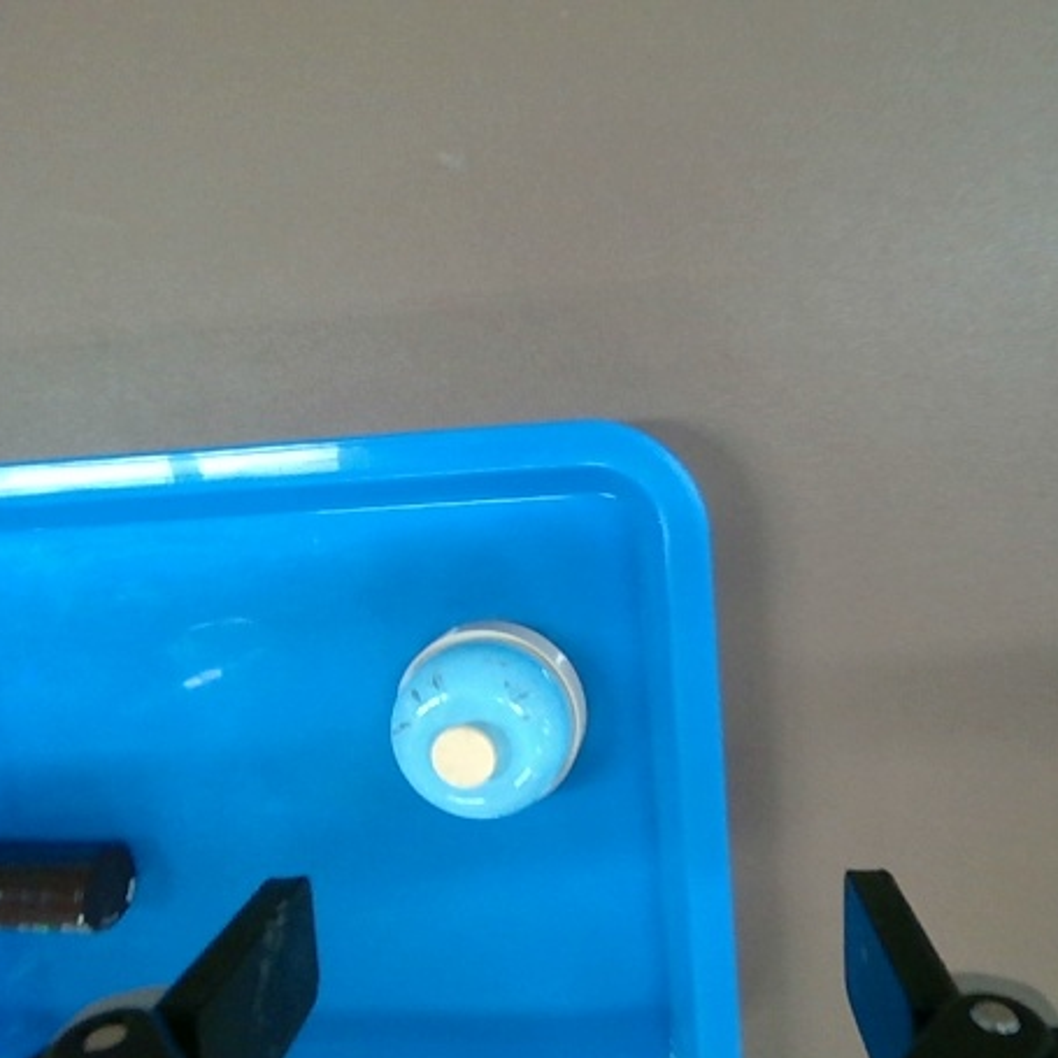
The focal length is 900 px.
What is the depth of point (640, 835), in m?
0.32
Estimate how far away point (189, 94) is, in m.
0.30
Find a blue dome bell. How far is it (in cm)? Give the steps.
Location: (487, 724)
Opposite edges: (401, 767), (572, 672)
Apparent span = √((572 − 401)² + (767 − 672)²) = 196 px
True span ≈ 6.2 cm
Depth = focal length × true span / apparent span = 900 × 6.2 / 196 = 28.5 cm
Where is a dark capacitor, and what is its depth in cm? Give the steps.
Location: (29, 884)
Opposite edges: (31, 842), (31, 931)
Apparent span = 931 − 842 = 89 px
True span ≈ 3.3 cm
Depth = focal length × true span / apparent span = 900 × 3.3 / 89 = 33.4 cm
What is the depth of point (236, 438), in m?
0.31
